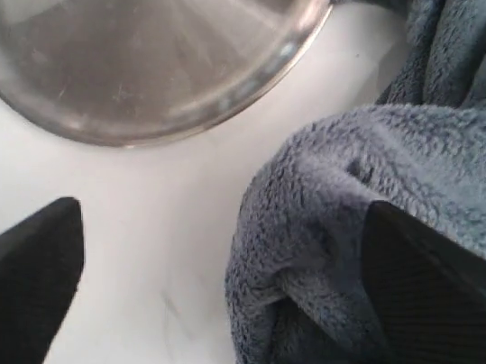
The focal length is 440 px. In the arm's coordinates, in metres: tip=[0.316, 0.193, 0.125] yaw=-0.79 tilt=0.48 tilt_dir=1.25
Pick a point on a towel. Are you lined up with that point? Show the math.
Towel: pixel (444, 95)
Where the gripper would land: (271, 206)
Error right in the image ~ 0.081 m
Error up in the image ~ 0.056 m
Image right, in the arm's axes = (cos(yaw), sin(yaw)) = (cos(-0.79), sin(-0.79)) = (0.704, -0.710)
Image up, in the arm's axes = (-sin(yaw), cos(yaw)) = (0.710, 0.704)
Move = error right * image right + error up * image up = 0.081 * (0.704, -0.710) + 0.056 * (0.710, 0.704) = (0.097, -0.018) m
New position = tip + move = (0.316, 0.193) + (0.097, -0.018) = (0.413, 0.175) m
Length of the move = sqrt(0.097**2 + (-0.018)**2) = 0.099 m
Lined up (within 0.02 m)? 0.099 >= 0.02, so no
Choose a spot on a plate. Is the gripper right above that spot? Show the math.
Plate: pixel (121, 39)
Where the gripper would land: (271, 206)
Error right in the image ~ -0.097 m
Error up in the image ~ 0.103 m
Image right, in the arm's axes = (cos(yaw), sin(yaw)) = (cos(-0.79), sin(-0.79)) = (0.704, -0.710)
Image up, in the arm's axes = (-sin(yaw), cos(yaw)) = (0.710, 0.704)
Move = error right * image right + error up * image up = -0.097 * (0.704, -0.710) + 0.103 * (0.710, 0.704) = (0.005, 0.141) m
New position = tip + move = (0.316, 0.193) + (0.005, 0.141) = (0.321, 0.334) m
Length of the move = sqrt(0.005**2 + 0.141**2) = 0.141 m
Lined up (within 0.02 m)? 0.141 >= 0.02, so no
